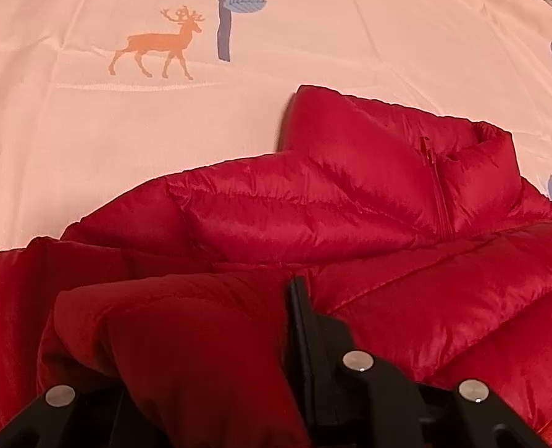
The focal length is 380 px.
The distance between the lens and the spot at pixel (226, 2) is 26 cm.
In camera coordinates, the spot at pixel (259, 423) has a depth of 7 cm.
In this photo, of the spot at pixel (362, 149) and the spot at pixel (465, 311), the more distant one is the spot at pixel (362, 149).
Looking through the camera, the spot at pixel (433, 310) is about 13 cm away.
